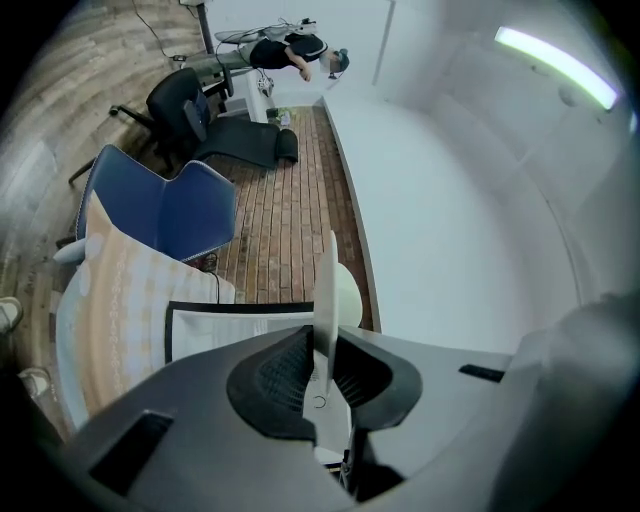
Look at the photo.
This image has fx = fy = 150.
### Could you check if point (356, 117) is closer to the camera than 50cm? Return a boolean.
False

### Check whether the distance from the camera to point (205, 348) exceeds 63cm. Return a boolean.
False

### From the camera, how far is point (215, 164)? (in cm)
Roughly 105.3cm.

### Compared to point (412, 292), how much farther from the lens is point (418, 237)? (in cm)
Estimated 10.5cm.

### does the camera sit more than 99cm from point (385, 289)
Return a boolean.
False

